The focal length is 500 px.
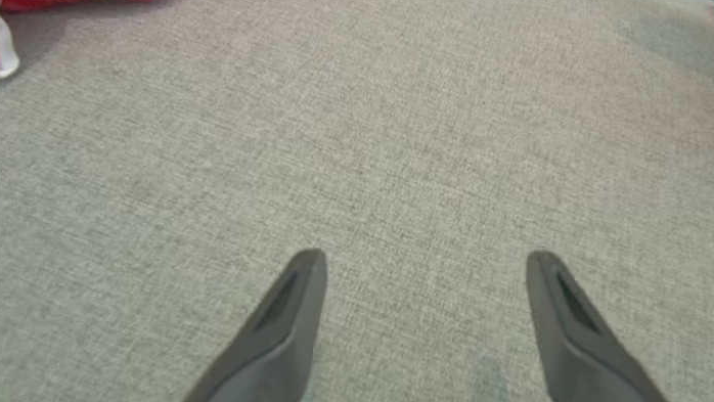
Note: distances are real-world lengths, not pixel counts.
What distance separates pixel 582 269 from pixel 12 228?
0.159m

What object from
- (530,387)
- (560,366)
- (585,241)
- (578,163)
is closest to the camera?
(560,366)

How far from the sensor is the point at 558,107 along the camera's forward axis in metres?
0.191

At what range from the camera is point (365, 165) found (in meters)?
0.162

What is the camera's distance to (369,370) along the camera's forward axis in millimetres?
121

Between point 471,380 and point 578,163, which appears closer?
point 471,380

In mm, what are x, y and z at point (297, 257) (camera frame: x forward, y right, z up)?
(102, -12, -12)

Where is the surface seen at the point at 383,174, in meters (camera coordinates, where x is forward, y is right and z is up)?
(0.160, 0.009, 0.008)

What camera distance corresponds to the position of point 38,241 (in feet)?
0.446

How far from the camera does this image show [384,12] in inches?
8.66

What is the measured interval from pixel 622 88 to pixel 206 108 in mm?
167

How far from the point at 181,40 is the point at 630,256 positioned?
0.174 metres

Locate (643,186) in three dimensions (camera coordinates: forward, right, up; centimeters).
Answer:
(16.9, 10.2, 0.6)

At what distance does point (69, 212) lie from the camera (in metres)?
0.142

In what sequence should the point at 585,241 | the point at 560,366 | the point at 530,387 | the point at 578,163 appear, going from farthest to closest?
the point at 578,163, the point at 585,241, the point at 530,387, the point at 560,366

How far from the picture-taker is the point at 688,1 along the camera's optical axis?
289 millimetres

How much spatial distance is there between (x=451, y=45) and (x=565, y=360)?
0.536 ft

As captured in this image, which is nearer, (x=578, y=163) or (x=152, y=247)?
(x=152, y=247)

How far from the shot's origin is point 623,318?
0.442 feet

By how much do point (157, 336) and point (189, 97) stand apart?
8.4 centimetres

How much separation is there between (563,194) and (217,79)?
125 millimetres

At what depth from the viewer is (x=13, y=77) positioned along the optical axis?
0.173 meters

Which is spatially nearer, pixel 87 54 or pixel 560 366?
pixel 560 366
